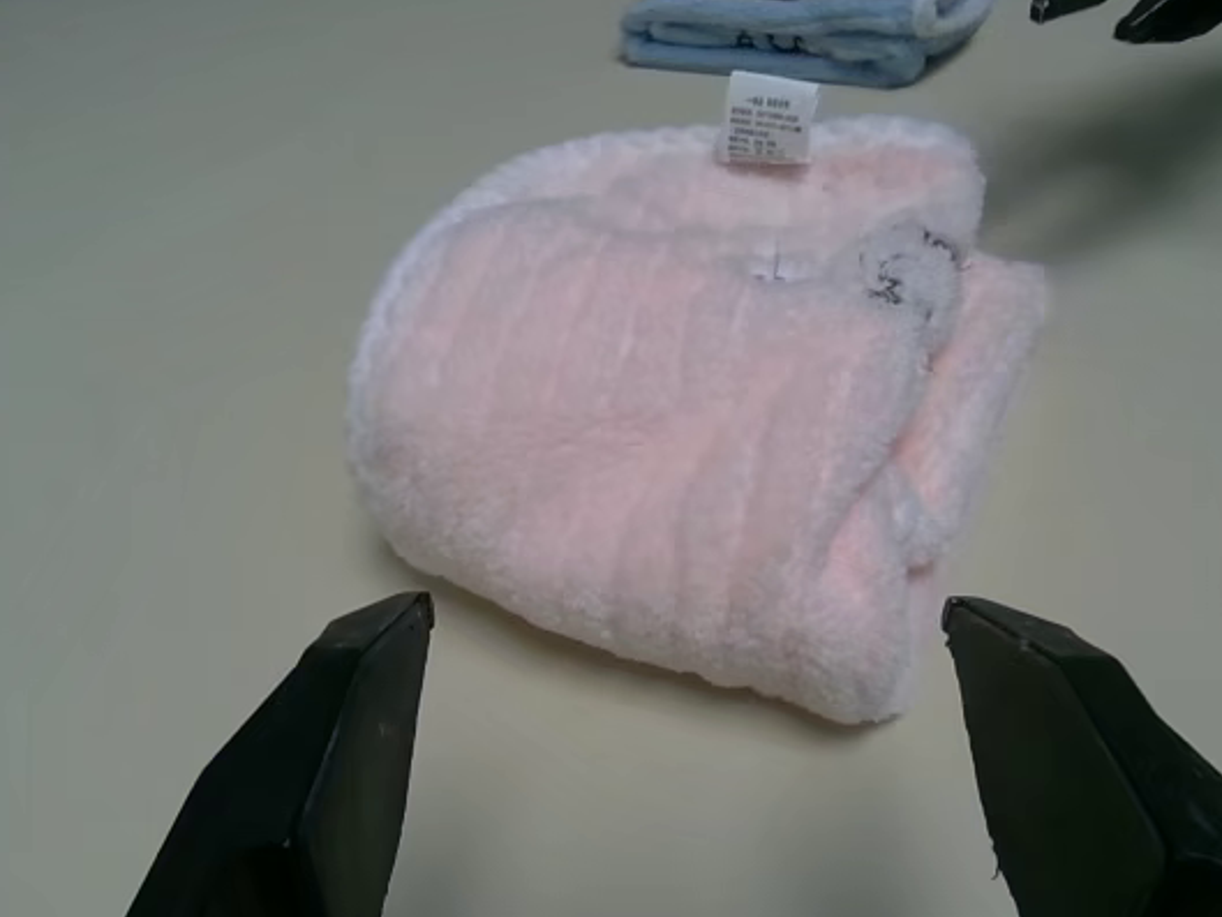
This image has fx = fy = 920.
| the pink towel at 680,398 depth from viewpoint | 19.9 cm |
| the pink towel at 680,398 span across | 15.0 cm |
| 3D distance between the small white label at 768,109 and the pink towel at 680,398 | 10.2 cm |
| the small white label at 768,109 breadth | 2.3 cm |
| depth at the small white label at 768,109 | 24.6 cm |
